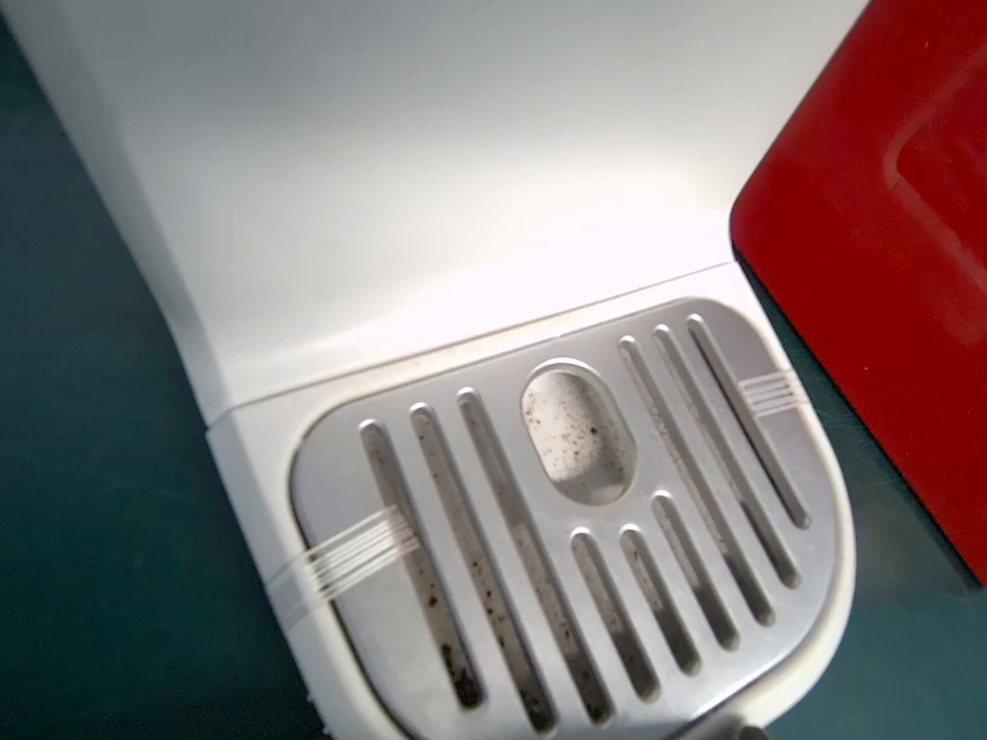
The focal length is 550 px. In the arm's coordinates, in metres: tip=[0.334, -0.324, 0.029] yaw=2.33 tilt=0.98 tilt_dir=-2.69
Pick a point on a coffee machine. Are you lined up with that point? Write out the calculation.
Coffee machine: pixel (444, 151)
Going straight down, the gripper lands at: (544, 706)
Offset right in the picture: about -0.033 m
Offset up in the picture: about 0.068 m
Picture right, in the arm's axes = (cos(yaw), sin(yaw)) = (cos(2.33), sin(2.33)) = (-0.688, 0.725)
Picture up, in the arm's axes = (-sin(yaw), cos(yaw)) = (-0.725, -0.688)
Move = offset right * picture right + offset up * picture up = -0.033 * (-0.688, 0.725) + 0.068 * (-0.725, -0.688) = (-0.027, -0.071) m
Goal = tip + move = (0.334, -0.324) + (-0.027, -0.071) = (0.307, -0.395) m
Distance to move = sqrt((-0.027)^2 + (-0.071)^2) = 0.076 m
Lined up (within 0.02 m)? 0.076 >= 0.02, so no
